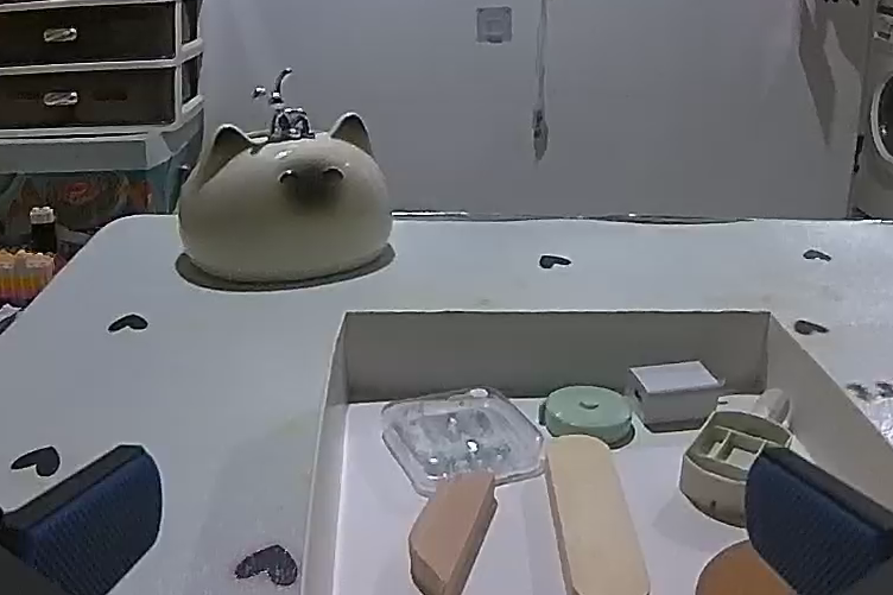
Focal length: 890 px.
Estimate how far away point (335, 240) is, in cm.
68.4
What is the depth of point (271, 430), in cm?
48.0
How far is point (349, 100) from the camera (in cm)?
139.4
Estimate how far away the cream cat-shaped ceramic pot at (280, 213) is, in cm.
71.3
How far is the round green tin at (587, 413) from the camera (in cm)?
49.0
